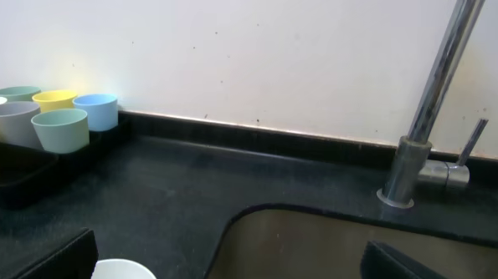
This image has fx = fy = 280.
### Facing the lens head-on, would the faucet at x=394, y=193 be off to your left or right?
left

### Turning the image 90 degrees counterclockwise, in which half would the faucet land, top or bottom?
top

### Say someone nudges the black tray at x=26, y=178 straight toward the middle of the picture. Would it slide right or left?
right

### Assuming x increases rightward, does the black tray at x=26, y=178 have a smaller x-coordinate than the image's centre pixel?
yes

